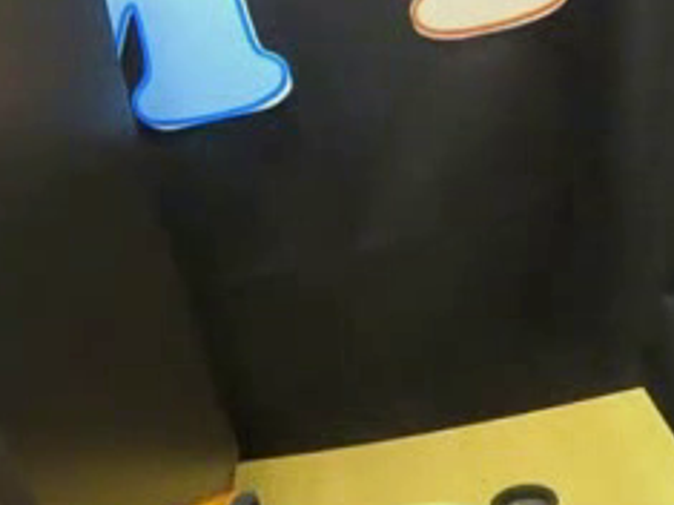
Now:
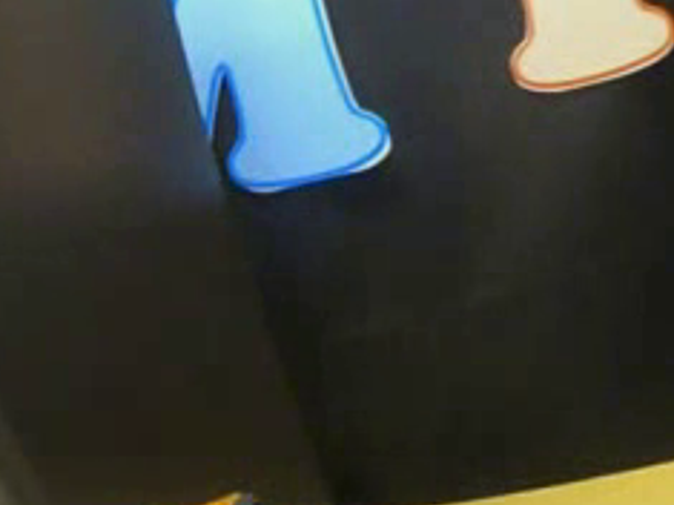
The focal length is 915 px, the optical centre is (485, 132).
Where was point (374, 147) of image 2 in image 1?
[275, 87]
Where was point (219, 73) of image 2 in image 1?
[129, 11]
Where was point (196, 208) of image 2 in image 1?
[106, 141]
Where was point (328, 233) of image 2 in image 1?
[227, 175]
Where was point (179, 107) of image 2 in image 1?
[94, 41]
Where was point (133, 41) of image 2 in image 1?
out of view
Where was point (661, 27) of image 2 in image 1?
out of view
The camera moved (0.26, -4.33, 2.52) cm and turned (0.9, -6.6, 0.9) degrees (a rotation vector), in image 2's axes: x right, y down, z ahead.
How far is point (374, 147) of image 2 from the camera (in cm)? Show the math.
Match in image 1: (275, 87)
Lens distortion: too large to triangulate
Estimated depth ≈ 79.6 cm
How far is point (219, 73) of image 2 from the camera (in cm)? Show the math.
Match in image 1: (129, 11)
Lens distortion: too large to triangulate
Estimated depth ≈ 75.7 cm
